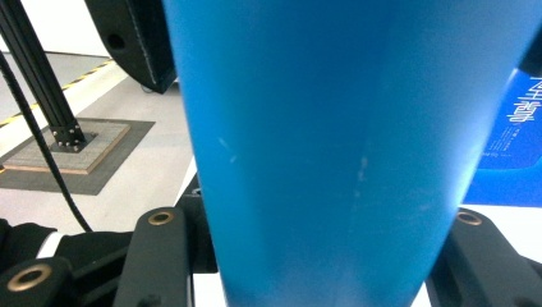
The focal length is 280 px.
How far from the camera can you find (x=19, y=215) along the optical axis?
3.675 feet

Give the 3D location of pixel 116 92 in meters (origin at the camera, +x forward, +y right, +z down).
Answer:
(2.109, -1.172, -0.461)

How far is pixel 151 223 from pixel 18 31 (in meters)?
1.534

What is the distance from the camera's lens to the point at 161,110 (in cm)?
187.2

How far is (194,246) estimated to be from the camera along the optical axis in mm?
78

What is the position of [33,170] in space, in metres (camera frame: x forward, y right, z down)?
(1.337, -1.148, 0.086)

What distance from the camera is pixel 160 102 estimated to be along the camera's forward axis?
77.61 inches

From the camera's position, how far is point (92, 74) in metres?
2.416

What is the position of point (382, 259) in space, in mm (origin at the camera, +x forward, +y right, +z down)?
(54, 22, 21)

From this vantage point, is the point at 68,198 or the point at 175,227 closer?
the point at 175,227

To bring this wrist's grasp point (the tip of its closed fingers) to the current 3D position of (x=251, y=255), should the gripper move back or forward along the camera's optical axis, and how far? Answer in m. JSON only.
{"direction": "back", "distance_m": 0.055}

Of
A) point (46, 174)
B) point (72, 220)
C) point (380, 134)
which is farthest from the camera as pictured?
point (46, 174)

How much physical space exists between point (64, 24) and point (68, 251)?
352.7 cm

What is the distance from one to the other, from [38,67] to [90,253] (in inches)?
52.75

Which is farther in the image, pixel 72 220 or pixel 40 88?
pixel 40 88

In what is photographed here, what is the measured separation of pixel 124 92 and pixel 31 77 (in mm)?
891

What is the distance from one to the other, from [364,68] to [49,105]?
168.0 centimetres

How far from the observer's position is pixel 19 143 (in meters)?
1.494

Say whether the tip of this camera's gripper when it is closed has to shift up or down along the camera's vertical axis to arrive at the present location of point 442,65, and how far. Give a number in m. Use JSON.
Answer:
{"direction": "up", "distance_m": 0.017}

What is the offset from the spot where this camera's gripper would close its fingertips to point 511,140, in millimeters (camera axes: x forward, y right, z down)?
(98, 176, -17)

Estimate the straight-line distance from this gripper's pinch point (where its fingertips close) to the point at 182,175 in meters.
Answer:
1.288

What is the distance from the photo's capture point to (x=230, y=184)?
0.049 meters

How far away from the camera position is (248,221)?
52mm

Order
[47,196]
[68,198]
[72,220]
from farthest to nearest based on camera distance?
[47,196], [72,220], [68,198]

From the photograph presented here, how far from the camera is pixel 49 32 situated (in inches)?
115.55

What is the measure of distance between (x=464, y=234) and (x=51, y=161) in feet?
1.528

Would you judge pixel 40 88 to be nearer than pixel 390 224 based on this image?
No
